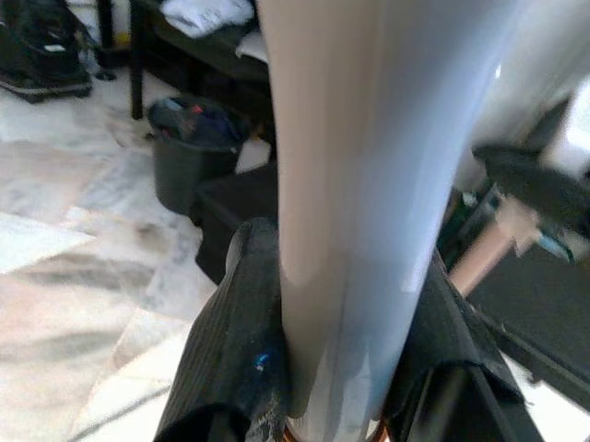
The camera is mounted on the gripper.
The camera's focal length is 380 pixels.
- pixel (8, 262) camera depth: 0.83 meters
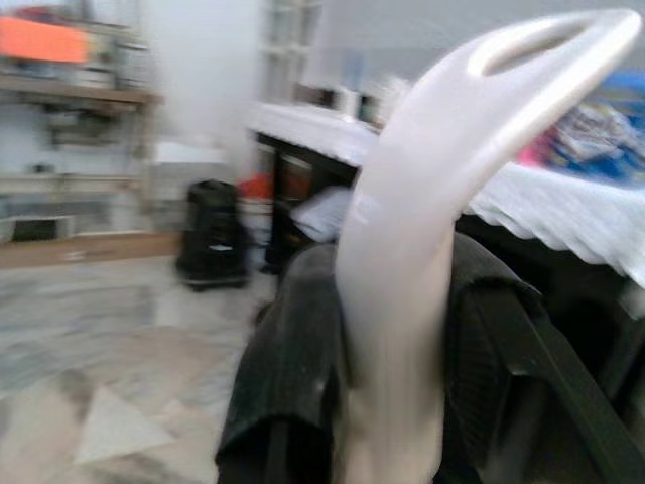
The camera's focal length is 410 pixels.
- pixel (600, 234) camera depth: 0.64 meters
